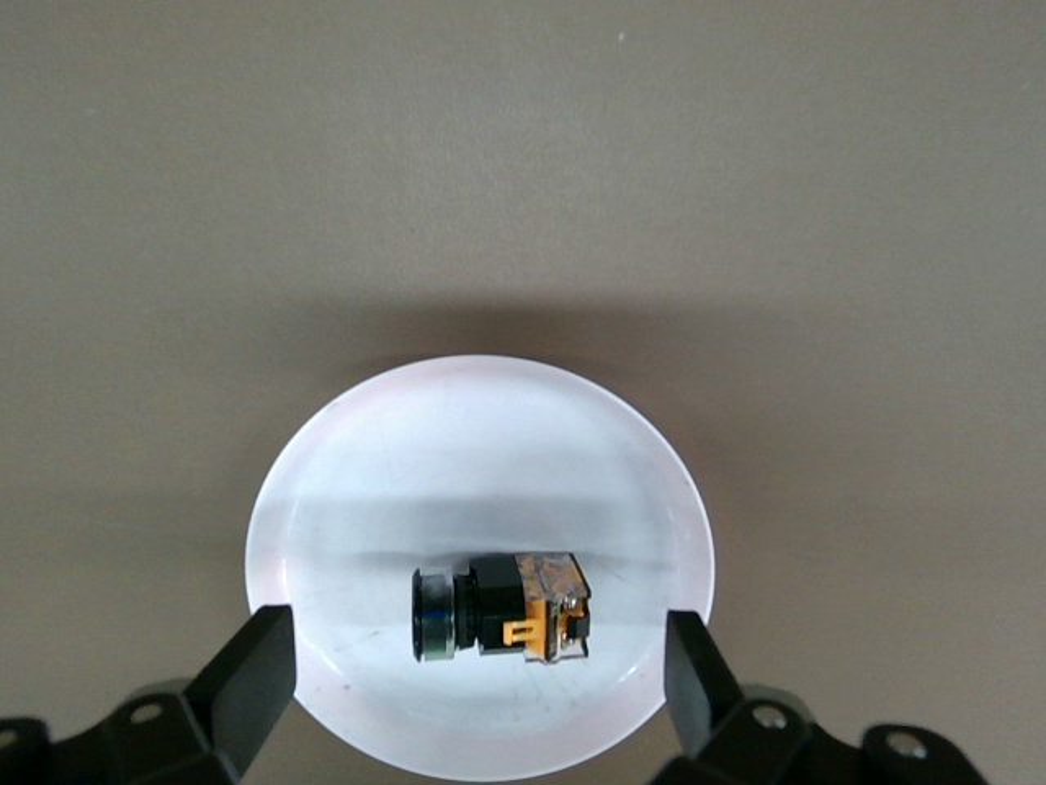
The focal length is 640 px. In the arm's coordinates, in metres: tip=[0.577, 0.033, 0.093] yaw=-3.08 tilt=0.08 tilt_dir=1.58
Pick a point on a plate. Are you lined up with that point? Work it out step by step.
Plate: pixel (448, 458)
Spot straight below the gripper: (499, 494)
Error right in the image: about -0.020 m
Error up in the image: about 0.015 m
Image right, in the arm's axes = (cos(yaw), sin(yaw)) = (cos(-3.08), sin(-3.08)) = (-0.998, -0.062)
Image up, in the arm's axes = (-sin(yaw), cos(yaw)) = (0.062, -0.998)
Move = error right * image right + error up * image up = -0.020 * (-0.998, -0.062) + 0.015 * (0.062, -0.998) = (0.021, -0.014) m
Target = tip + move = (0.577, 0.033) + (0.021, -0.014) = (0.598, 0.019) m
Length of the move = sqrt(0.021^2 + (-0.014)^2) = 0.025 m
Lined up (within 0.02 m)? 0.025 >= 0.02, so no
